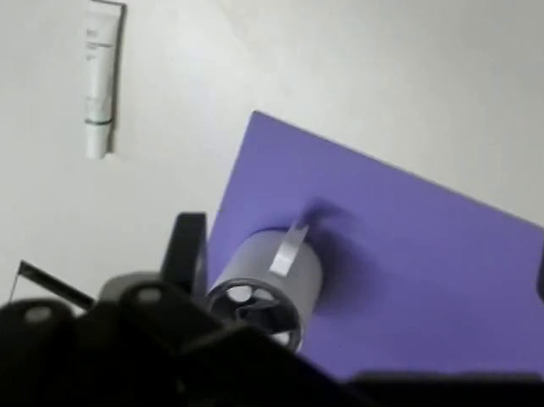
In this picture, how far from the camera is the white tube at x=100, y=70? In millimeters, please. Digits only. 546
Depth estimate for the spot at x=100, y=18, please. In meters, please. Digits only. 0.534
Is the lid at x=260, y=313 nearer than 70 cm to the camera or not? yes
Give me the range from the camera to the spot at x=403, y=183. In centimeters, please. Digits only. 53.2
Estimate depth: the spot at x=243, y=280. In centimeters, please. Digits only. 49.1
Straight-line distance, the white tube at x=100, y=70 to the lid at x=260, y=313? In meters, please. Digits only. 0.254
